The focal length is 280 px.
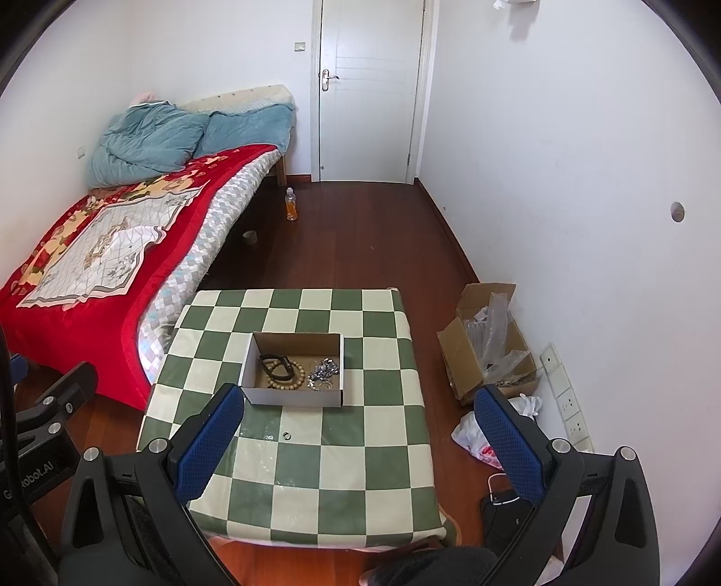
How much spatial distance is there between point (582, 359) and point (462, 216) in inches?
45.57

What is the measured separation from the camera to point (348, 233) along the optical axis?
69.26 inches

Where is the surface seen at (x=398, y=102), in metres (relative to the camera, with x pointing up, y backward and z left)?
(1.714, -1.853, -0.338)

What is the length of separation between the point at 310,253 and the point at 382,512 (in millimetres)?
1418

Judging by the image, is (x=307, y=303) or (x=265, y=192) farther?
(x=265, y=192)

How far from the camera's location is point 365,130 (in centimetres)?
204.8

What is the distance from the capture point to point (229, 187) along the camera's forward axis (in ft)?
3.77

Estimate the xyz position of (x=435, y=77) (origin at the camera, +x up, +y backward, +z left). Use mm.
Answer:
(1821, -1588, -615)

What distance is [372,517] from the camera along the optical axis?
0.35m

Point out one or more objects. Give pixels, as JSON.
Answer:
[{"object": "ring", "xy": [286, 435]}]

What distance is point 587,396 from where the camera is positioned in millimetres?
584

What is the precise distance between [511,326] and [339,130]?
205.2 cm

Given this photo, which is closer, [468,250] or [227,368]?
[227,368]

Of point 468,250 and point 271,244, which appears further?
point 271,244

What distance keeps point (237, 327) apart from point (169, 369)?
7.82 inches

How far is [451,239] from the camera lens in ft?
5.58

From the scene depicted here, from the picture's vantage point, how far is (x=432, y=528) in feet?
1.11

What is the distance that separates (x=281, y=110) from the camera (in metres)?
1.70
